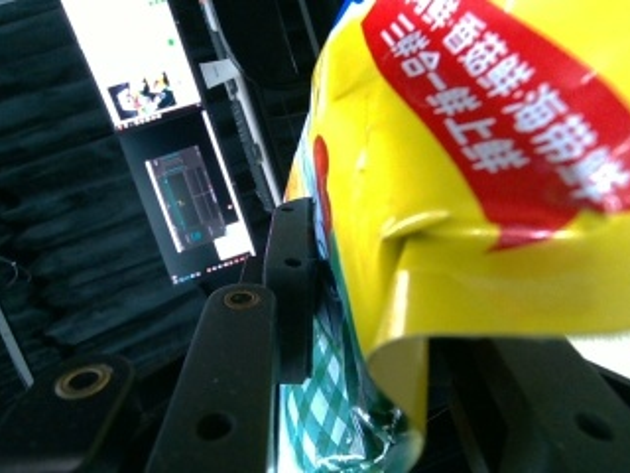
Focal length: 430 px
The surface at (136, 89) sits 1.65 m from the camera.
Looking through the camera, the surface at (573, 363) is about 0.06 m away.
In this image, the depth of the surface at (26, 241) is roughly 2.13 m.
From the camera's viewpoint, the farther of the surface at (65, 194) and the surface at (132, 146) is the surface at (65, 194).
